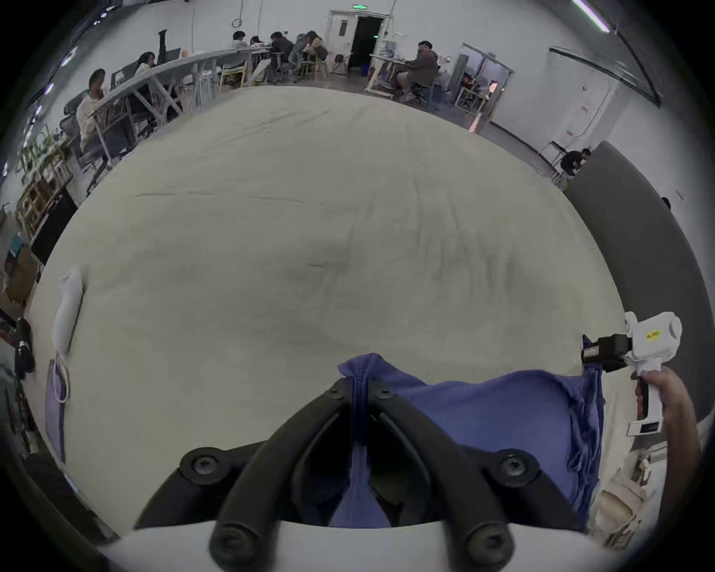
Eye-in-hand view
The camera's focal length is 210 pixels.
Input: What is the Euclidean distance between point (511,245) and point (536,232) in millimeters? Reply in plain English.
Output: It comes to 175 mm.
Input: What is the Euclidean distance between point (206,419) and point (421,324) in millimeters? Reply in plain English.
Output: It comes to 235 mm.
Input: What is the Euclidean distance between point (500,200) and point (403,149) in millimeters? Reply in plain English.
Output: It comes to 263 mm.
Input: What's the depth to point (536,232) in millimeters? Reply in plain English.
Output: The depth is 392 mm.
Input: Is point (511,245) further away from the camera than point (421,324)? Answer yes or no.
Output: Yes.
